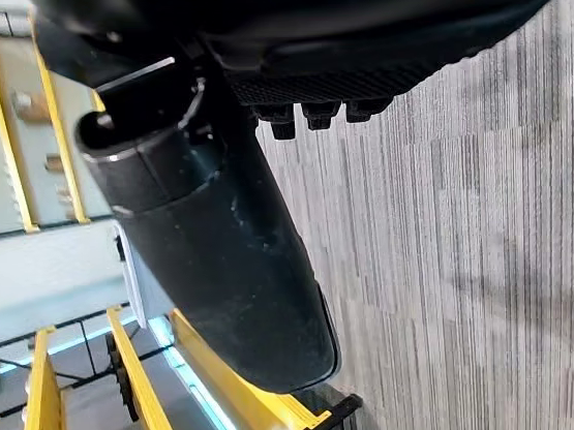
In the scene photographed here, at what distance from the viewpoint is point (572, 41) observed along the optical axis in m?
0.47

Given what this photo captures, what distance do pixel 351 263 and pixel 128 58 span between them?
941 mm

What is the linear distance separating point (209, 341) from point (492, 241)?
27.05 inches

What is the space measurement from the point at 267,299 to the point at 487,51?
688 mm

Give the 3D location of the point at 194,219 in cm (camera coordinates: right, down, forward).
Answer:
(-1.9, 0.1, 6.4)

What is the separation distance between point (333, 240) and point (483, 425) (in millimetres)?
571

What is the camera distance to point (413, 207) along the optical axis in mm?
749

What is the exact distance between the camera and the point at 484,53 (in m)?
0.57

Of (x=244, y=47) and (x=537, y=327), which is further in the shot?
(x=537, y=327)

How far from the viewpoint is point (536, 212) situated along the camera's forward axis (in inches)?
21.73

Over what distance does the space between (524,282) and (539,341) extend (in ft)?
0.37

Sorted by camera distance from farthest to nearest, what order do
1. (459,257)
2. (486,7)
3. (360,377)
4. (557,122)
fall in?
(360,377)
(459,257)
(557,122)
(486,7)

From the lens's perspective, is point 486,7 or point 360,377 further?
point 360,377

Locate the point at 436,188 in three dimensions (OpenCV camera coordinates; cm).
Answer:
(33.4, -5.9, 69.2)

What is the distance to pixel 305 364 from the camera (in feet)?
0.31

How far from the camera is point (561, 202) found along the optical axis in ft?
1.71

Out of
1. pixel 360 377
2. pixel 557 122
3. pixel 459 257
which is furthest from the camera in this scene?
pixel 360 377

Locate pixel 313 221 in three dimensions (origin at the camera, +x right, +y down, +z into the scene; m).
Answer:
(0.094, 0.023, 1.063)

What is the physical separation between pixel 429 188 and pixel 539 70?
0.920 feet

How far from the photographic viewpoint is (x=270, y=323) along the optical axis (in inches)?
3.22

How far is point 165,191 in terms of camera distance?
60 millimetres

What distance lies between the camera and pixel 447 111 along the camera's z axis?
2.112 feet

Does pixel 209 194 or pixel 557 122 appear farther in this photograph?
pixel 557 122
